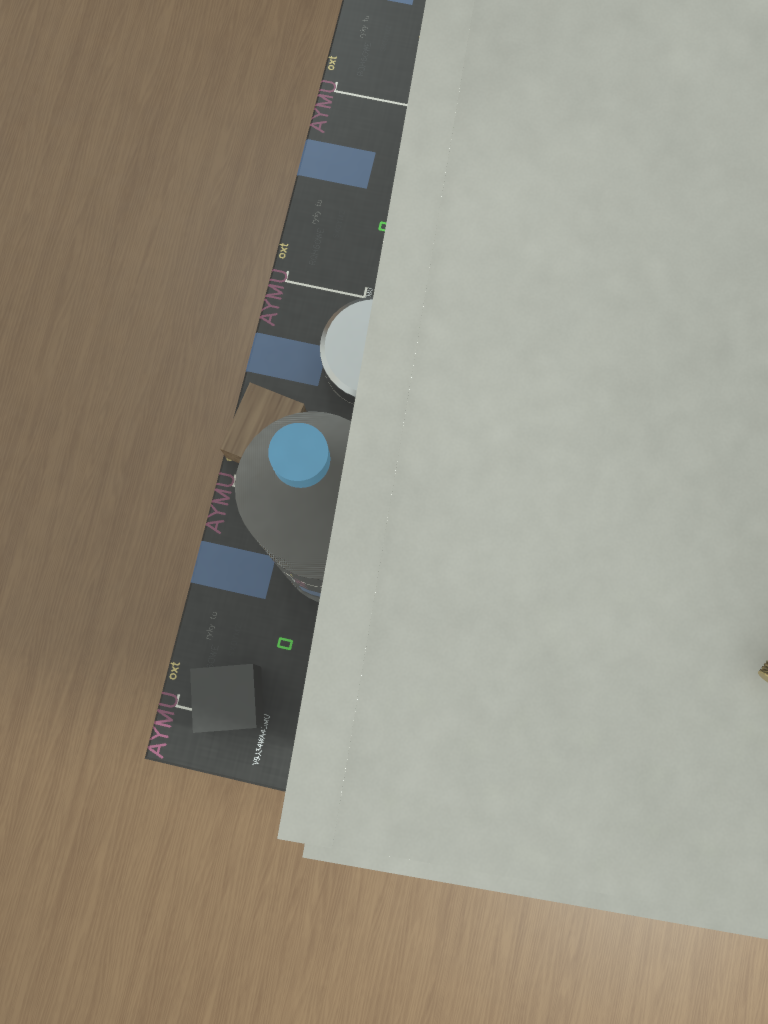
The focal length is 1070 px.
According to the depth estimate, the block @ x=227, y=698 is seventy-seven centimetres from the camera.
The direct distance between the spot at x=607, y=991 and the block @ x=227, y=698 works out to ninety-three centimetres.
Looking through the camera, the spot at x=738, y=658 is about twenty-eight centimetres away.
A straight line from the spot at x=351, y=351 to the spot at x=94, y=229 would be ninety-eight centimetres long.
